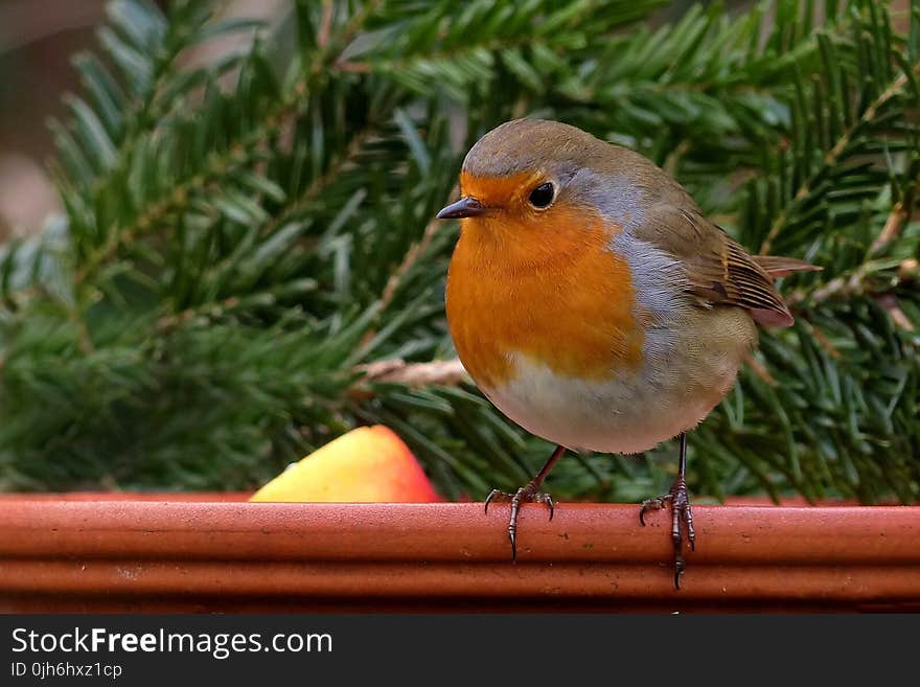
Would you mind estimating how wide the robin @ (597, 301) is? Use a full sentence.

The physical width of the robin @ (597, 301) comes out to 3.0 inches.

Next, the distance between the fruit slice @ (354, 473) and the robin @ (597, 301). Tell me briefly.

Straight-line distance, the fruit slice @ (354, 473) to the robin @ (597, 301): 3.1 inches.

